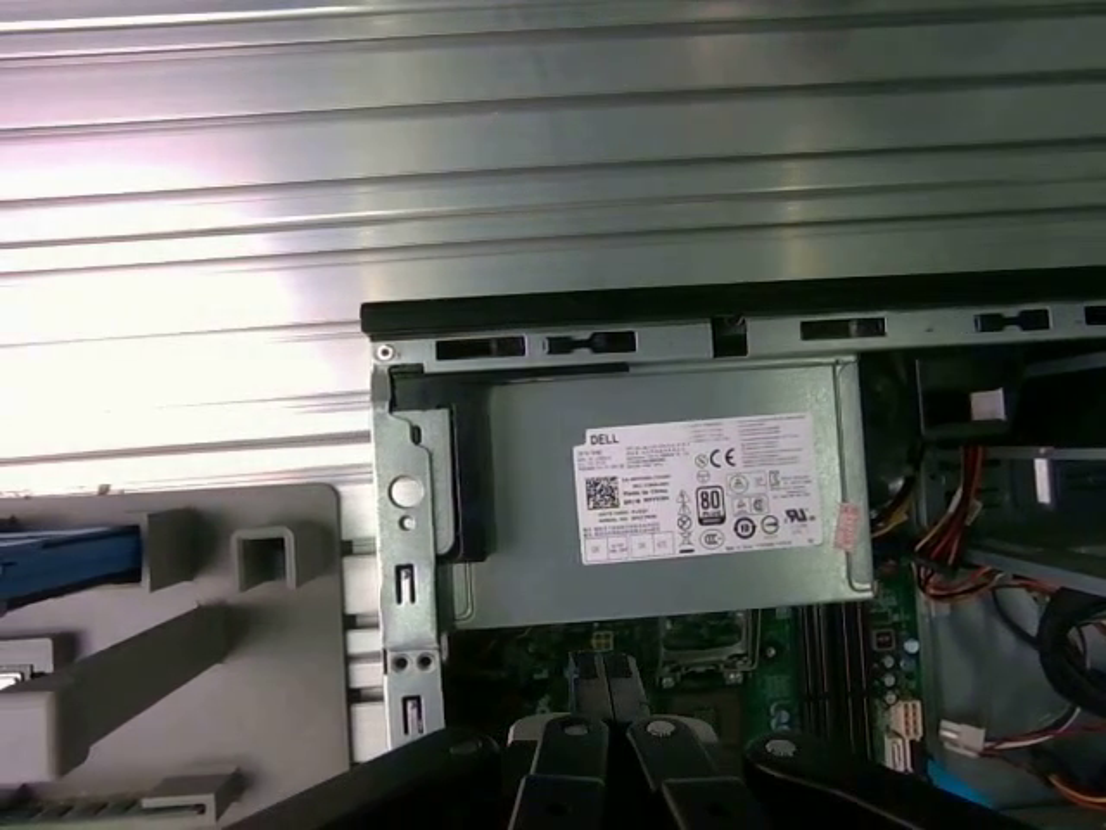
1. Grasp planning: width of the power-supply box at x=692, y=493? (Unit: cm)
Roughly 7.8 cm
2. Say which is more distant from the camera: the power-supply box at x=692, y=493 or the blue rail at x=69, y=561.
The blue rail
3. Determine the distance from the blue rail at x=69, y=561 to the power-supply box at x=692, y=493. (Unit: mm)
Roughly 254 mm
